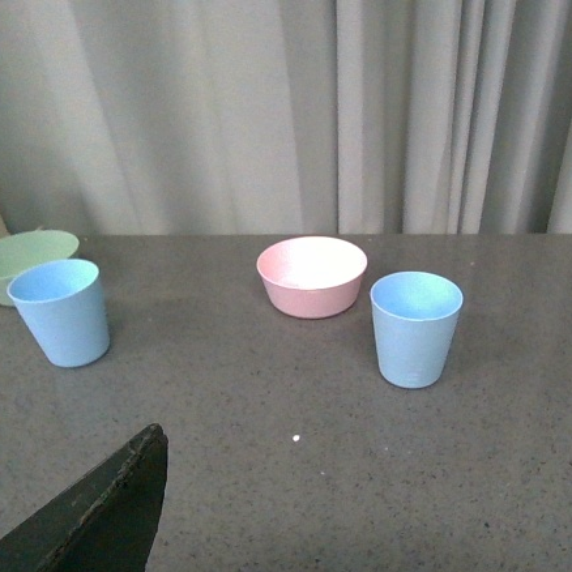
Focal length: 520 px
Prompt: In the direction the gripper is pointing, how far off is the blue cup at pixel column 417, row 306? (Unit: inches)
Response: Still 13.6 inches.

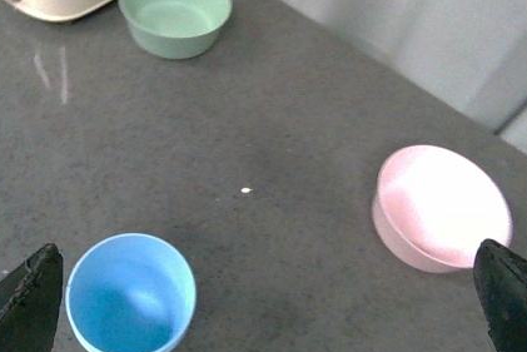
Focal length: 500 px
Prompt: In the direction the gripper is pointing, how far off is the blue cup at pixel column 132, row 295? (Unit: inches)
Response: Still 7.2 inches.

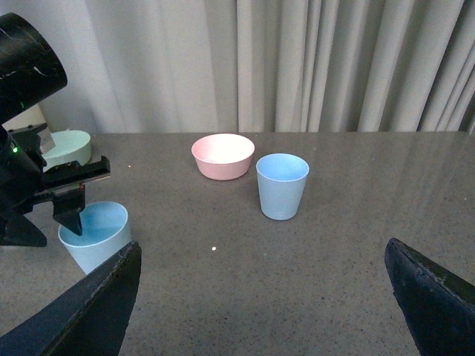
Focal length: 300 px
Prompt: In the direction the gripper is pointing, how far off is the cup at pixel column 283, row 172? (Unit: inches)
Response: Still 13.6 inches.

